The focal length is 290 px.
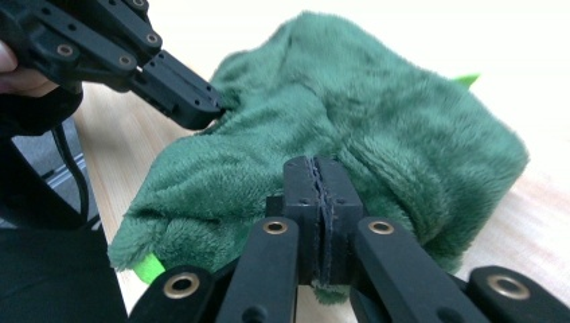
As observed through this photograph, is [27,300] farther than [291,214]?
Yes

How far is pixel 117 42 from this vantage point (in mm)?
151

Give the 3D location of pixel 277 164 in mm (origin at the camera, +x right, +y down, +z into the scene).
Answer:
(-3, 1, 117)

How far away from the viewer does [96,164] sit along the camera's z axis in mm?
236

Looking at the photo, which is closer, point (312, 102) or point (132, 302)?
point (312, 102)

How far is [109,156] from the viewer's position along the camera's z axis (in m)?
0.237

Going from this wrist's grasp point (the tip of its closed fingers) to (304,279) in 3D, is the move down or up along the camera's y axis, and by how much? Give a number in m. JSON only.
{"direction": "down", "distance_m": 0.025}

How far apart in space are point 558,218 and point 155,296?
0.167 m

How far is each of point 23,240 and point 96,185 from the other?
0.200ft

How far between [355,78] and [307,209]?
8.2 cm

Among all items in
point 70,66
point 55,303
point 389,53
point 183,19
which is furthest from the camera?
point 183,19

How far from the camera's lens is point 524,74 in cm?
17.9

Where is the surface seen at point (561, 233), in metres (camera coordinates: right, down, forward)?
(0.122, 0.032, 0.128)

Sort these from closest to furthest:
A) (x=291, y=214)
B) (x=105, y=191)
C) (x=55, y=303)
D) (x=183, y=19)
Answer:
(x=291, y=214) < (x=55, y=303) < (x=105, y=191) < (x=183, y=19)

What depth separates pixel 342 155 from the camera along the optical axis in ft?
0.388

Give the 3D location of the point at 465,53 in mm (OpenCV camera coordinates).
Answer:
(126, -75, 201)

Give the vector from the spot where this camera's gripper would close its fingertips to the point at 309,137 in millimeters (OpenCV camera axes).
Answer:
(2, -17, 18)

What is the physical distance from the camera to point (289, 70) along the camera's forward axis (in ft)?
0.499

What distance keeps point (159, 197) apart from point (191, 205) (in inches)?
0.42

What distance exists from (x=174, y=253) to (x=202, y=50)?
0.246 metres

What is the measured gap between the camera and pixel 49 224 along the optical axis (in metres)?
0.429

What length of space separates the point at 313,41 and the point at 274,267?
133mm

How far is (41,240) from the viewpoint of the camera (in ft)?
0.696

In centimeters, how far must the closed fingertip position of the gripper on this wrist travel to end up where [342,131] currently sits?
3.1

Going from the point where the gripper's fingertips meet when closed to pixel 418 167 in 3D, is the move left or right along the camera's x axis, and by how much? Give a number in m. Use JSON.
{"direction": "right", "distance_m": 0.043}

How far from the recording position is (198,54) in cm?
28.9

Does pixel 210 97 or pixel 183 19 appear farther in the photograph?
pixel 183 19
